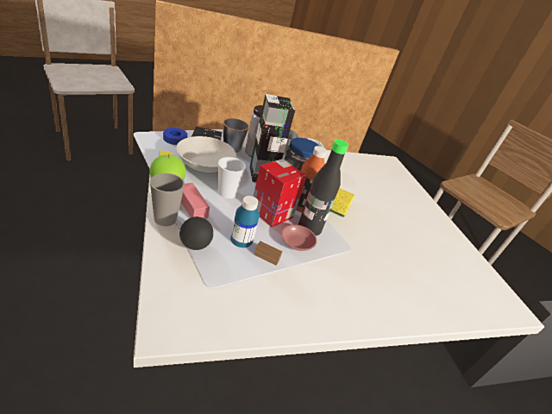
Input: how far away is the point at (315,153) from the camera in this shot
(in meters)
Output: 0.839
Input: How much distance separates the camera from the point at (164,140)? (in meters)
Output: 1.040
Input: How much distance separates the camera from the ball at (196,233)? (in meters)
Output: 0.692
Input: distance camera the bowl at (298,237)
(in meters)
Output: 0.832
Input: I want to know how far the point at (226,137) is from the camera. (in meters)
Output: 1.048
